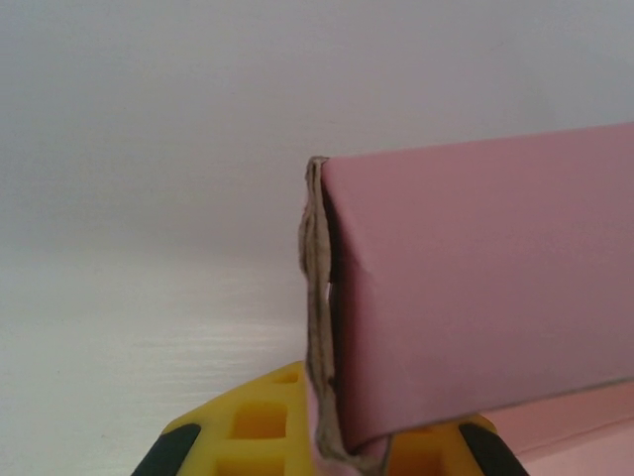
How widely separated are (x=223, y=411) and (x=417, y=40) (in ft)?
0.642

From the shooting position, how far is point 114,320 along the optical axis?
0.157 meters

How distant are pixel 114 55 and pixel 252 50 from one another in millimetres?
58

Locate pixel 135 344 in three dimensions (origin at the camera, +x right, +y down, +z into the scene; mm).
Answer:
(-74, 44, 159)

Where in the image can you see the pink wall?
[475,289]

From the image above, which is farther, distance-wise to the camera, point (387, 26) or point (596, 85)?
point (596, 85)

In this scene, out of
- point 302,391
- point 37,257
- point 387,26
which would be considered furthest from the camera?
point 387,26

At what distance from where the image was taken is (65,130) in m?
0.156

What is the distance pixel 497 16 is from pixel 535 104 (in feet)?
0.170

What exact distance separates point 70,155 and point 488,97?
0.202 m

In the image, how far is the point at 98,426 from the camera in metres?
0.154

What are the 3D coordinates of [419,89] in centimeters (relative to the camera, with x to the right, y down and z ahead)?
(5.3, -7.5, 19.5)

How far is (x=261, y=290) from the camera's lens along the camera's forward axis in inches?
6.77

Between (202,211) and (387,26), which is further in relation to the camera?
(387,26)

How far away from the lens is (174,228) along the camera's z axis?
0.165 m

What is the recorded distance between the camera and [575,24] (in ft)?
0.726

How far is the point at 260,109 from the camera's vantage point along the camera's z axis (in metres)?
0.176

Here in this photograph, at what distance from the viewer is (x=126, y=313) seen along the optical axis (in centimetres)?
15.9
